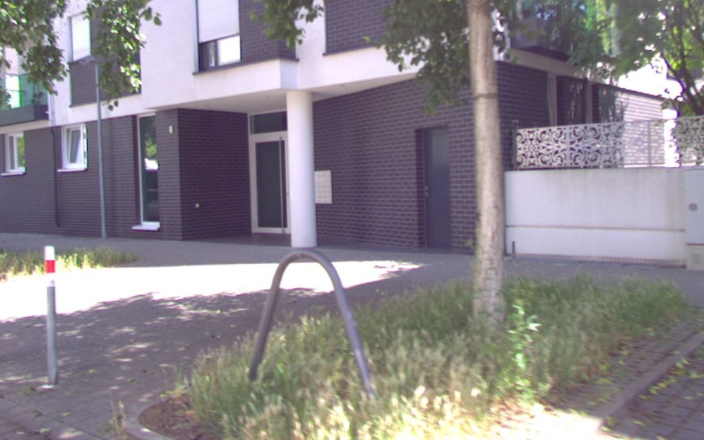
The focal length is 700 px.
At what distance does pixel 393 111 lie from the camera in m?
13.2

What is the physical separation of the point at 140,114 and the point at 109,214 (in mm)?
2795

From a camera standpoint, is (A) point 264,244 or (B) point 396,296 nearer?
(B) point 396,296

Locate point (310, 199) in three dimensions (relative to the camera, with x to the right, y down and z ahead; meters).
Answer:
(-0.83, -0.39, 13.87)

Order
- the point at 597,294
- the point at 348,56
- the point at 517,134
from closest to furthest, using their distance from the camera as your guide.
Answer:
1. the point at 597,294
2. the point at 517,134
3. the point at 348,56

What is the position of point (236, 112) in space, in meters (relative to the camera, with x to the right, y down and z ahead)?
(-2.91, -2.61, 17.50)

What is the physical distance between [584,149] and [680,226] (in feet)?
13.1

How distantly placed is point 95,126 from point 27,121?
9.65ft

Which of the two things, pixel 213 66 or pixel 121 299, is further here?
pixel 213 66

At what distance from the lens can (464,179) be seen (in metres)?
11.4

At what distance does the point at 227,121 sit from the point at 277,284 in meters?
8.93

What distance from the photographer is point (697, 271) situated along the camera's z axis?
8.68 m

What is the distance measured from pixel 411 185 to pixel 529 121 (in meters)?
2.34

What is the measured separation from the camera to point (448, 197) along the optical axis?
39.8ft

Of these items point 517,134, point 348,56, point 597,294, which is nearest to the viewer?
point 597,294

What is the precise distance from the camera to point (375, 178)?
13.8 metres

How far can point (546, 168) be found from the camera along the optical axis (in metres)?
10.6

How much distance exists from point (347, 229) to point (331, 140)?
6.38ft

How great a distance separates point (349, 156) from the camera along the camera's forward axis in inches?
573

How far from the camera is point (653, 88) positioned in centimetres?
1660

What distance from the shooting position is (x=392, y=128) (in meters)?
13.1

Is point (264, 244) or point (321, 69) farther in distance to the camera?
point (264, 244)

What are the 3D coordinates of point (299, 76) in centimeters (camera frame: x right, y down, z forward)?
(-101, -268, 1342)
